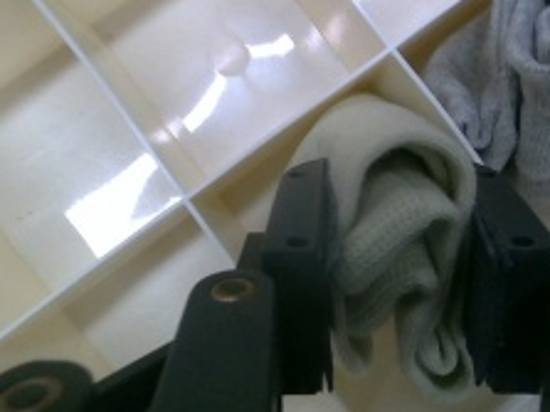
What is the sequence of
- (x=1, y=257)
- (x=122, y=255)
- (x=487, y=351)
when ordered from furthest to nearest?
1. (x=1, y=257)
2. (x=122, y=255)
3. (x=487, y=351)

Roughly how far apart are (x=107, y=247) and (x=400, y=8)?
117mm

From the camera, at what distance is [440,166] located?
0.088m

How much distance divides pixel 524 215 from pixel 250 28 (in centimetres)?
11.2

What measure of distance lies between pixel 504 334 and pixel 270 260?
0.035 m

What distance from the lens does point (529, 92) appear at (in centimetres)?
10.2

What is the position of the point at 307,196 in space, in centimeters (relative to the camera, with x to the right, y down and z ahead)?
(0.5, -0.2, 8.6)

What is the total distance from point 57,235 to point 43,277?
0.043ft

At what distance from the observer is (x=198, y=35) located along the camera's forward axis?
164mm

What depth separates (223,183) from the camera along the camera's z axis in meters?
0.145

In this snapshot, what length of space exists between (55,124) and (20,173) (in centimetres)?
1.8

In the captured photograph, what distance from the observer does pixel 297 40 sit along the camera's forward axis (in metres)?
0.163

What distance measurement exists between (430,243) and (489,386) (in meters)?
0.023

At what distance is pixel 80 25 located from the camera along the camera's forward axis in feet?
0.487

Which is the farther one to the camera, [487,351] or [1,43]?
[1,43]

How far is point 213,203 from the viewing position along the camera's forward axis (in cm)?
14.4

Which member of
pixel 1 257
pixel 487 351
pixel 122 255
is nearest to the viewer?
pixel 487 351

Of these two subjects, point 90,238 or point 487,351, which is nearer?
point 487,351

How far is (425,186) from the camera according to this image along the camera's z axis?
0.085 meters

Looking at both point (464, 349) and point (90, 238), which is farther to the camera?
point (90, 238)

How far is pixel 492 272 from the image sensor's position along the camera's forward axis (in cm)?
7.3

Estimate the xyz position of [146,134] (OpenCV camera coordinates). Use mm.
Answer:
(-30, -17, 133)

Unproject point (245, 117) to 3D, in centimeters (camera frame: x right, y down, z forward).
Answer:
(-0.9, -2.7, 16.5)
